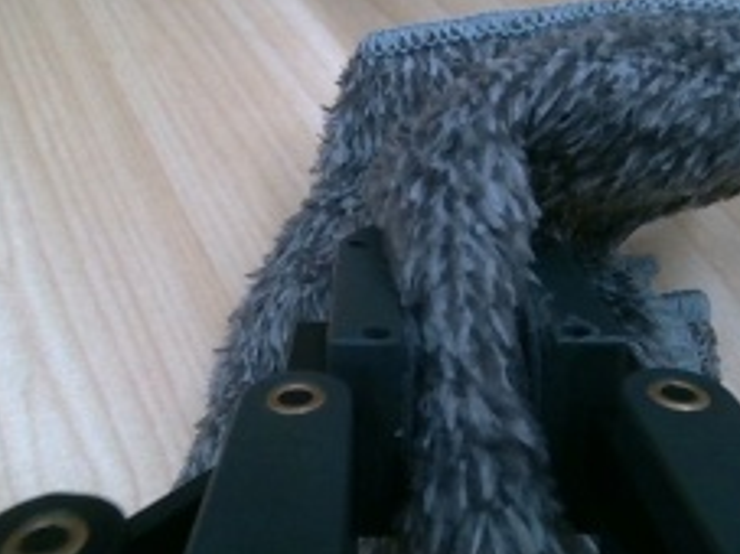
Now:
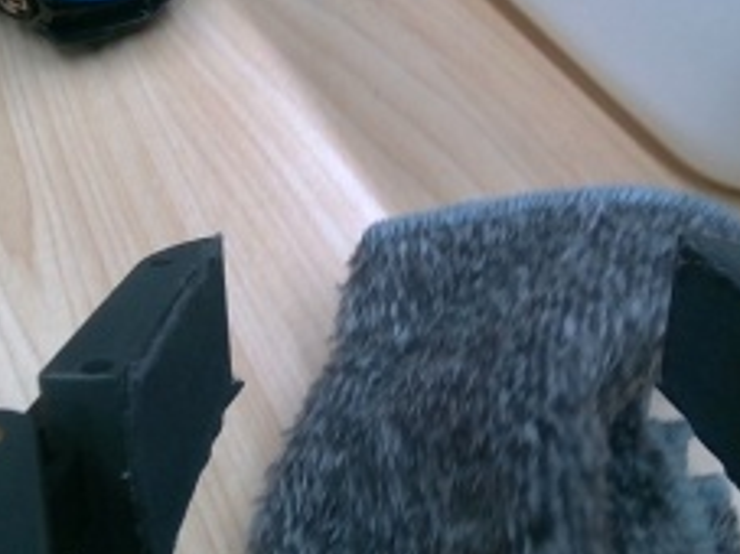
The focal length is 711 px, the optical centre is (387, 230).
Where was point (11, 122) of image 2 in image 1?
out of view
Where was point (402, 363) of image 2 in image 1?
moved
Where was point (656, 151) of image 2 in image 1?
out of view
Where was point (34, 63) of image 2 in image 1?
out of view
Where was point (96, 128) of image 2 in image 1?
out of view
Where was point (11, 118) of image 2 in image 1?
out of view
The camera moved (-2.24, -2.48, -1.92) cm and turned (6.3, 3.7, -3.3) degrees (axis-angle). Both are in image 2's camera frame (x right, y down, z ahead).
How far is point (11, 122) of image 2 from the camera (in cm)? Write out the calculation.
Match in image 1: out of view, so can't triangulate
Depth by eye ~ 20.5 cm
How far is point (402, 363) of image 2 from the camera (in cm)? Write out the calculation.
Match in image 1: it moved, so can't triangulate
Depth by eye ~ 15.2 cm
